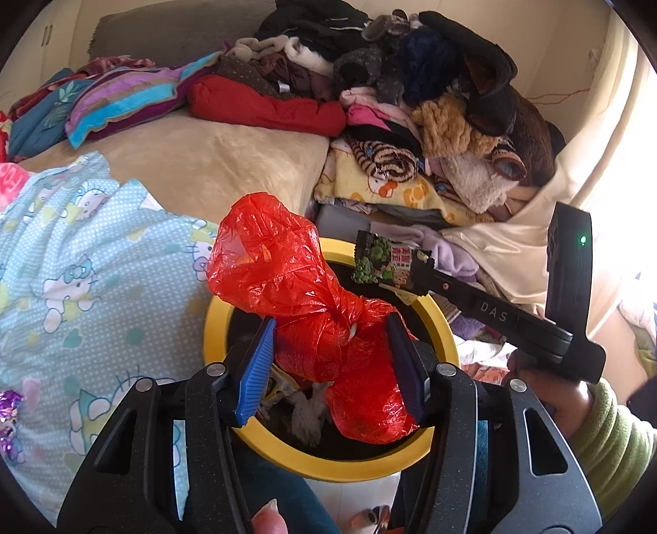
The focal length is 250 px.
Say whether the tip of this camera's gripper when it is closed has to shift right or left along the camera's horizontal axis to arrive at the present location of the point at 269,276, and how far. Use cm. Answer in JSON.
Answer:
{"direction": "left", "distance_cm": 2.8}

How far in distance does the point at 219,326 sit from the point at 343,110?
31.27 inches

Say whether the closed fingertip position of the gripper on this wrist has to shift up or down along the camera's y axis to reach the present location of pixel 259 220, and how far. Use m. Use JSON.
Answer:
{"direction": "up", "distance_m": 0.056}

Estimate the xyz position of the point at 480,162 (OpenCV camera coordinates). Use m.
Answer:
(0.480, -0.314, 0.650)

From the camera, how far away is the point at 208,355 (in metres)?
0.171

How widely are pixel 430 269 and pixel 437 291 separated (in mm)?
22

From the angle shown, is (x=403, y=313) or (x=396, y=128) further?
(x=396, y=128)

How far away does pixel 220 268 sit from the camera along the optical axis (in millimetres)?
124

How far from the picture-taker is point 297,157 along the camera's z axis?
59.0 centimetres

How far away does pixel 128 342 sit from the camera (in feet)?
0.563

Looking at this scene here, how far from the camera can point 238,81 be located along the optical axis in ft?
1.908

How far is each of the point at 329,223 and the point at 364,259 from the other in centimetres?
58.6

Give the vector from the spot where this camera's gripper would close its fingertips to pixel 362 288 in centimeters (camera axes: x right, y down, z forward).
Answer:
(4.6, 0.0, 20.3)

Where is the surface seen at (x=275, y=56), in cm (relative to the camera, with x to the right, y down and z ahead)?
(-17.0, -66.4, 60.2)

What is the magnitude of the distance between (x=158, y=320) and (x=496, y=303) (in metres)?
0.276

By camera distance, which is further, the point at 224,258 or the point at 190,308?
the point at 190,308

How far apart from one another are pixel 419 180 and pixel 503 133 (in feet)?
1.101

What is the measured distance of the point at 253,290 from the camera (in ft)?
0.395

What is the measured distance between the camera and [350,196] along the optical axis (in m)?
0.770

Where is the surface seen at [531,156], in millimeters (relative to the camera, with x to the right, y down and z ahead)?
(679, -352, 587)

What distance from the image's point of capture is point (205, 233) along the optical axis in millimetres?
291

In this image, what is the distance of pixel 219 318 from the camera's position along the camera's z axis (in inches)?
7.84

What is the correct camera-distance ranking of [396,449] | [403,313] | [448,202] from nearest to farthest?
1. [396,449]
2. [403,313]
3. [448,202]

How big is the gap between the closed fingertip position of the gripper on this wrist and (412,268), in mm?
123

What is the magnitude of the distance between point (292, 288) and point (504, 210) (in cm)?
85.8

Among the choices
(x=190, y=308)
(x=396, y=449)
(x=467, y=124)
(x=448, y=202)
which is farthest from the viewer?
(x=448, y=202)

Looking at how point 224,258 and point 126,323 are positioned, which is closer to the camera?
point 224,258
